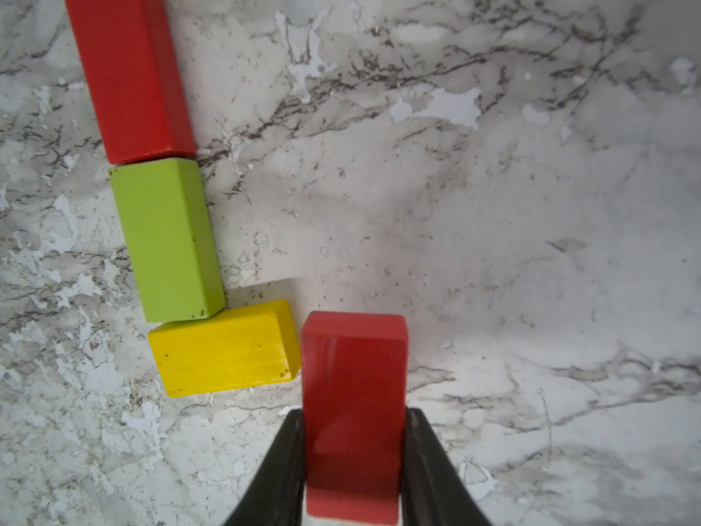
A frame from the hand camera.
### Which one is less deep in the scene, the surface at column 402, row 388 or the surface at column 61, row 225?
That would be the surface at column 402, row 388.

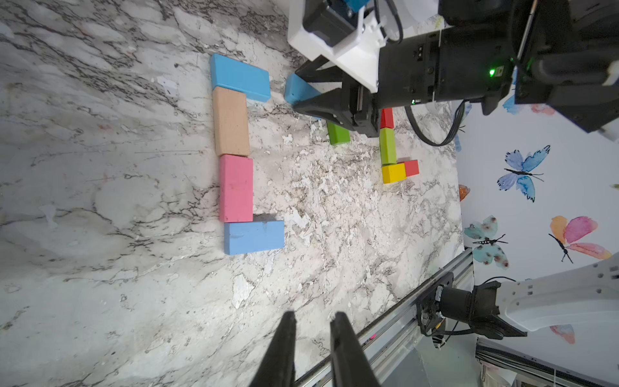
### Which one is less deep in the scene, the surface at column 489, row 133 or the surface at column 78, row 93?
That would be the surface at column 78, row 93.

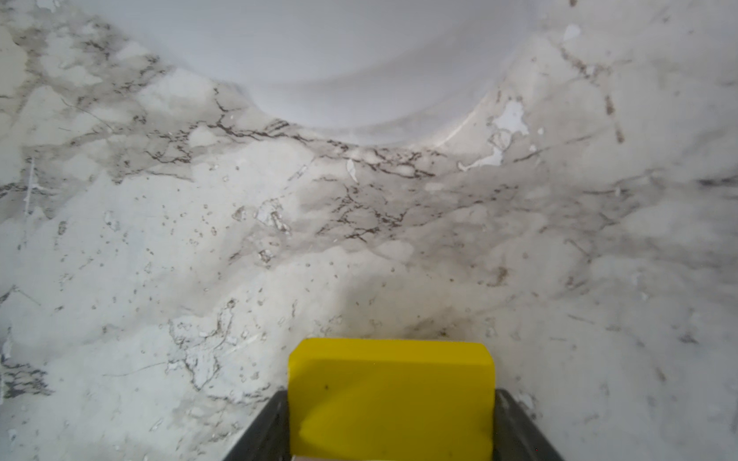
### Which one is less deep in the scene, the surface at column 414, row 420 or the surface at column 63, row 370?
That would be the surface at column 414, row 420.

